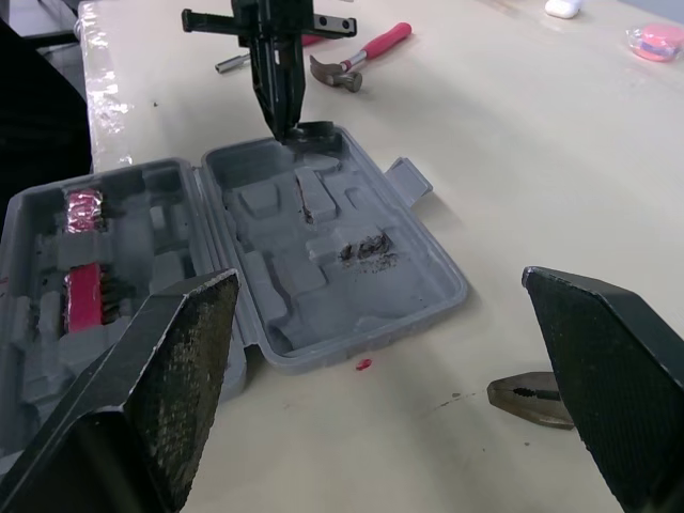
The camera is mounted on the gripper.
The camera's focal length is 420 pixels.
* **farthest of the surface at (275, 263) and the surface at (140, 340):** the surface at (275, 263)
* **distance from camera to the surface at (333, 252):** 268 millimetres
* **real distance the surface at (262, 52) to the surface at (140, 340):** 276 millimetres
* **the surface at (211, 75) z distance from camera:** 465 millimetres
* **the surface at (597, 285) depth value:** 79 millimetres
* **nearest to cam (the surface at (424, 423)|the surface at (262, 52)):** the surface at (424, 423)
